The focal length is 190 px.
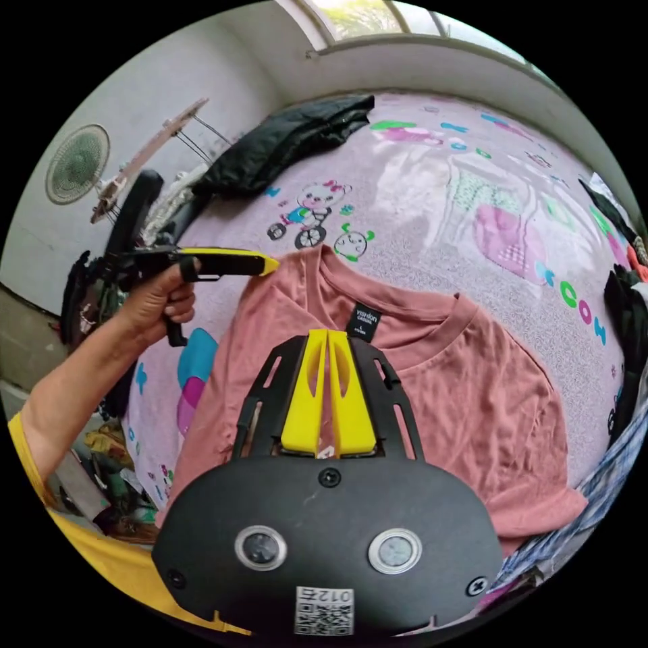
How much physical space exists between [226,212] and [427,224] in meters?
0.45

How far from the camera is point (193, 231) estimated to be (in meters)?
0.43

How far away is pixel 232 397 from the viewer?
21.5 centimetres

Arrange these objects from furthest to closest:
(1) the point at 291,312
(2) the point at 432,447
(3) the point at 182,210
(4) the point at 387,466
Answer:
(3) the point at 182,210 > (1) the point at 291,312 > (2) the point at 432,447 > (4) the point at 387,466

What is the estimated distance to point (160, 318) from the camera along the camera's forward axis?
6.85 inches

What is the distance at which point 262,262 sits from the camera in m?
0.21

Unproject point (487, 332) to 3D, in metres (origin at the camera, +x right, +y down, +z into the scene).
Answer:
(0.151, 0.002, 0.138)

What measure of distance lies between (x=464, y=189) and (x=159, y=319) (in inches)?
18.12

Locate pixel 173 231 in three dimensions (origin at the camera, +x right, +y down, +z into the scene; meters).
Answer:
(-0.479, -0.308, 0.433)

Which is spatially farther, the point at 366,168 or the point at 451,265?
the point at 366,168

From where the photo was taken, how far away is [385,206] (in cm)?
23.0

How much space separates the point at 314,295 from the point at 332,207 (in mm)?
162

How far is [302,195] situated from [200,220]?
37.7 cm

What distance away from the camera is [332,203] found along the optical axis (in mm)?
264

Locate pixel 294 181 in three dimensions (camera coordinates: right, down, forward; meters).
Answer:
(-0.066, -0.312, 0.324)

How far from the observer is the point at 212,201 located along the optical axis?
1.505 ft

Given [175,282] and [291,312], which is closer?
[175,282]

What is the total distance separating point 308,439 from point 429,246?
23.1 cm

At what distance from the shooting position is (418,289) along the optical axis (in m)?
0.18

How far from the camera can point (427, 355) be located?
0.16 m

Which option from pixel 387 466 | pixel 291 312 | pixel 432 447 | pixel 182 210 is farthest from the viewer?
pixel 182 210

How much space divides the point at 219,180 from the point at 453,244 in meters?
0.52

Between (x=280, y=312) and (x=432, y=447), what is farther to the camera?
(x=280, y=312)
